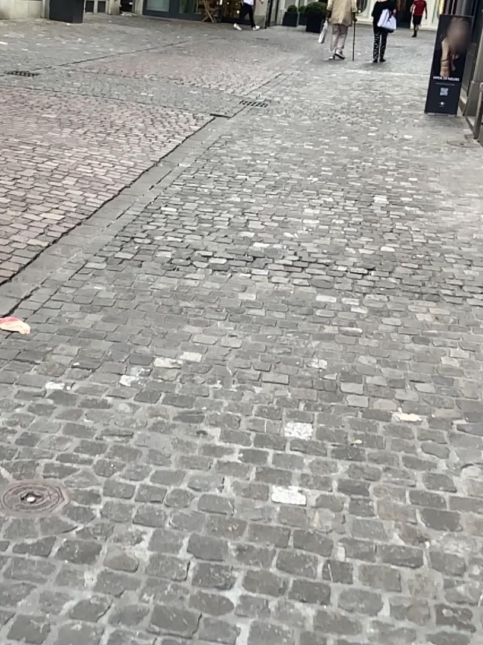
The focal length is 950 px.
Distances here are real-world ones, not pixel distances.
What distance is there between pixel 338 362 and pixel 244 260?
1299mm

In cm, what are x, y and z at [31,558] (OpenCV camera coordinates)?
(-49, 55, 223)

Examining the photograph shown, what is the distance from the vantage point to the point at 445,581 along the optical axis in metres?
2.32

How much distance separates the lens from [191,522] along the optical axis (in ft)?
8.02

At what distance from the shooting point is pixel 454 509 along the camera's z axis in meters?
2.65

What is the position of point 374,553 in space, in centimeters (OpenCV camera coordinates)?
(33, 57, 240)

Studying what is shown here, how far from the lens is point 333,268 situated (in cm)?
476

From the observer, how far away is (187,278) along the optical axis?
4.47 meters

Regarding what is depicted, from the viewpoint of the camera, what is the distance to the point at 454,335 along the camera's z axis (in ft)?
13.2

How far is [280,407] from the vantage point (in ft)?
10.5

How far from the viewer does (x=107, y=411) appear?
3028mm

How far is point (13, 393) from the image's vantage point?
10.1ft

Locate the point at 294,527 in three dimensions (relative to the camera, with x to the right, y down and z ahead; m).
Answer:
(0.13, 0.52, 2.48)
